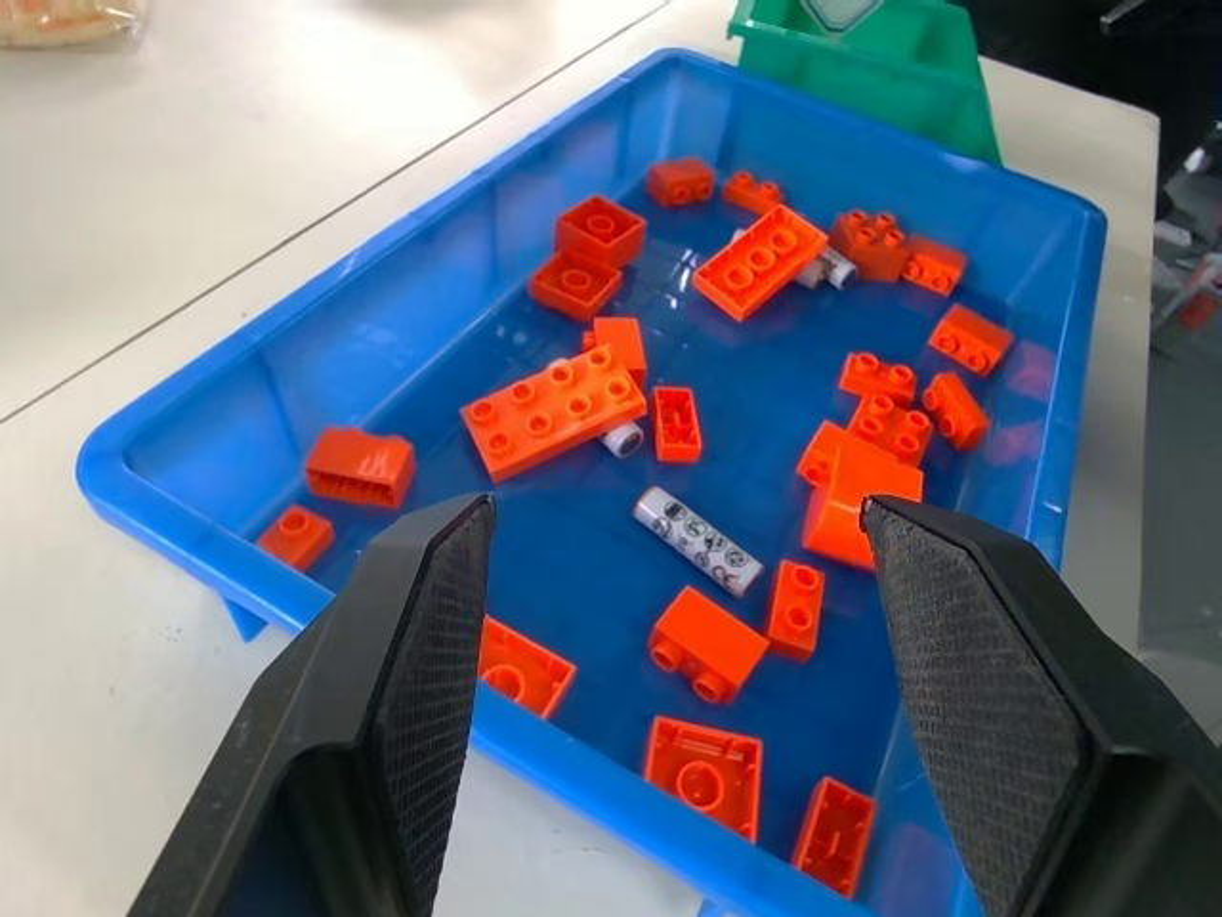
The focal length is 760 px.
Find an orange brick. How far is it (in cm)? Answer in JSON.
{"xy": [697, 640], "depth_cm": 21.7}
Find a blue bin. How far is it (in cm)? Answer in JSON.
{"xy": [422, 323], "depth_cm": 27.9}
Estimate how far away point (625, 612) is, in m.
0.235
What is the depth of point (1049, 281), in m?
0.335
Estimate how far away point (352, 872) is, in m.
0.063
